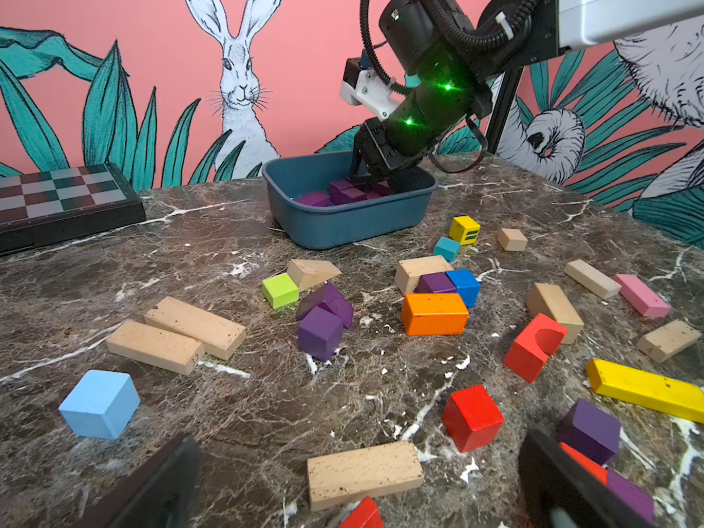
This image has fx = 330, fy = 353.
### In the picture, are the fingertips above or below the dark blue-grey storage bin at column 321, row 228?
below

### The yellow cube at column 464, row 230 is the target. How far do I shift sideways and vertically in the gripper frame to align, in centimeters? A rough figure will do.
right by 15 centimeters, down by 8 centimeters

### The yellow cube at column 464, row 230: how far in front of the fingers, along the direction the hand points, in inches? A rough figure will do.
14 inches

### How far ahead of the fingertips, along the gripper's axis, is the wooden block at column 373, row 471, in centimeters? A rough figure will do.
7 centimeters

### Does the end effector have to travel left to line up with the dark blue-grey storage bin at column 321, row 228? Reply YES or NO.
YES

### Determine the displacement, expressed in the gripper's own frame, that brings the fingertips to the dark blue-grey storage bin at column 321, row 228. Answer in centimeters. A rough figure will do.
left by 4 centimeters, down by 6 centimeters, forward by 32 centimeters

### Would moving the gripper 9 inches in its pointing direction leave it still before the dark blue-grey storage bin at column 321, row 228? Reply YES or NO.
YES

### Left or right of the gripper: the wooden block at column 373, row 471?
right

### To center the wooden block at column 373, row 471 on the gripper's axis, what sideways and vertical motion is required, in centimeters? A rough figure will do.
right by 1 centimeter, down by 12 centimeters

